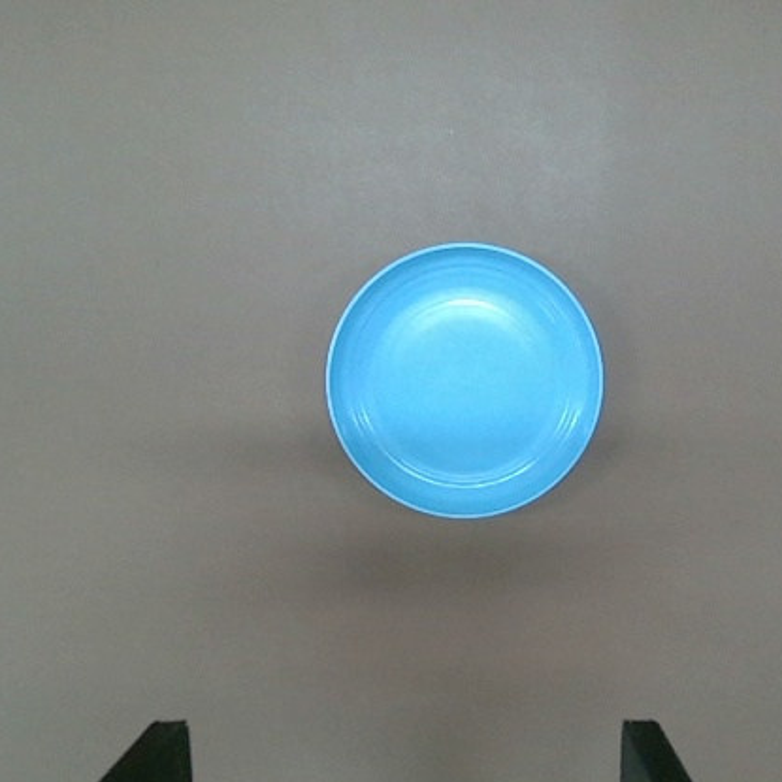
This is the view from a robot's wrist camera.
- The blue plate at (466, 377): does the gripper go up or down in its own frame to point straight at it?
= up
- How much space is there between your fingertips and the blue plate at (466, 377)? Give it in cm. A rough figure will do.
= 39
